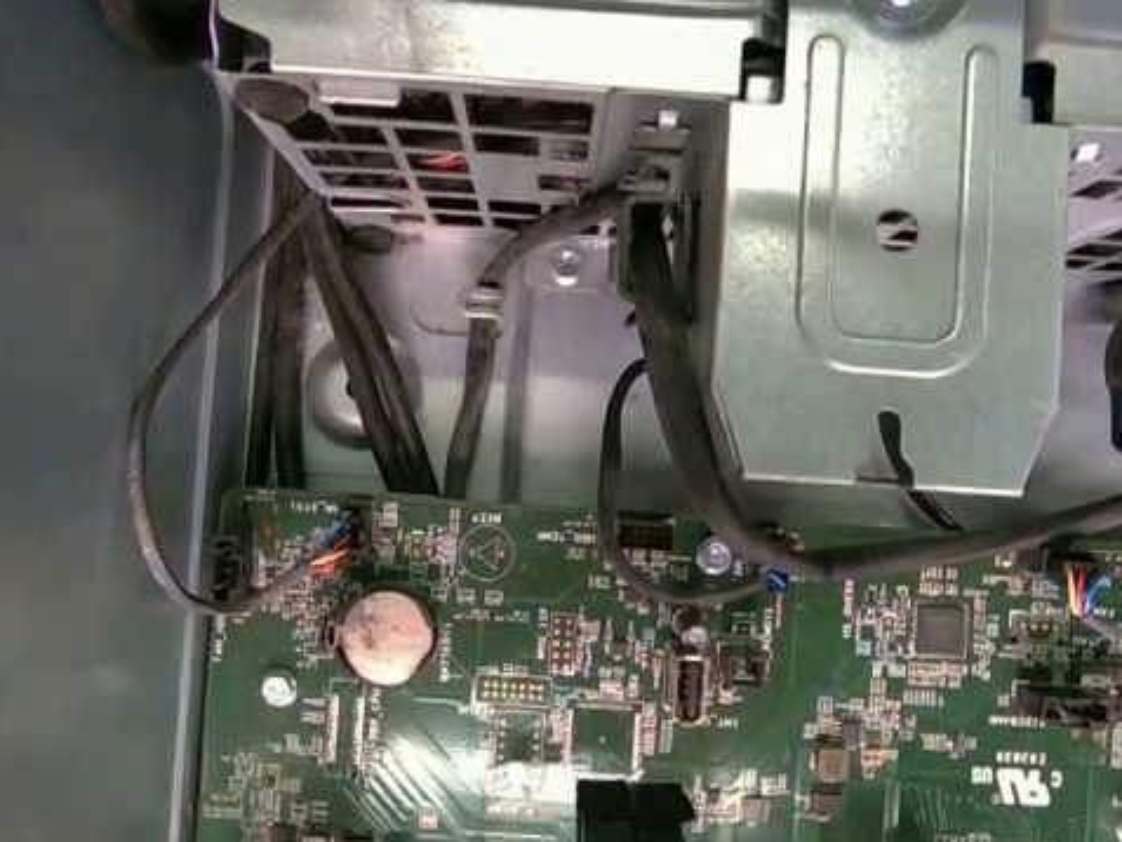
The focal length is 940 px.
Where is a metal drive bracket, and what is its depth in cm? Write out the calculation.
Location: (880, 262)
Endpoints: (725, 169), (1064, 186)
Span in the image = sqrt((1064 - 725)^2 + (186 - 169)^2) = 339 px
Actual span ≈ 4.7 cm
Depth = focal length * actual span / span in the image = 940 * 4.7 / 339 = 13.0 cm
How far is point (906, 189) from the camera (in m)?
0.128
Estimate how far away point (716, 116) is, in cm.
13.4
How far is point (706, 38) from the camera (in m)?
0.131
